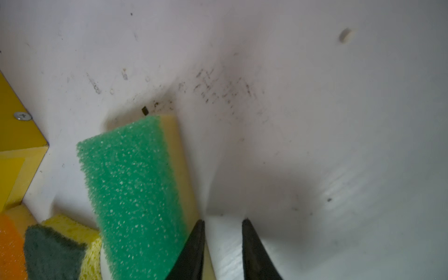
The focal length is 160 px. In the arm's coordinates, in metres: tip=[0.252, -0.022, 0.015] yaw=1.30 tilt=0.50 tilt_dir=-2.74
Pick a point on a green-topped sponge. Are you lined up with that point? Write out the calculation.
Green-topped sponge: pixel (135, 189)
Spot straight below the gripper: (227, 221)
Offset right in the image ≈ -0.051 m
Offset up in the image ≈ 0.022 m
Image right, in the arm's axes = (cos(yaw), sin(yaw)) = (cos(1.30), sin(1.30)) = (0.267, 0.964)
Image up, in the arm's axes = (-sin(yaw), cos(yaw)) = (-0.964, 0.267)
Move = offset right × image right + offset up × image up = -0.051 × (0.267, 0.964) + 0.022 × (-0.964, 0.267) = (-0.035, -0.043) m
Goal = tip + move = (0.252, -0.022) + (-0.035, -0.043) = (0.217, -0.065) m
Distance to move = √((-0.035)² + (-0.043)²) = 0.055 m
Lined up (within 0.02 m)? 0.055 ≥ 0.02, so no
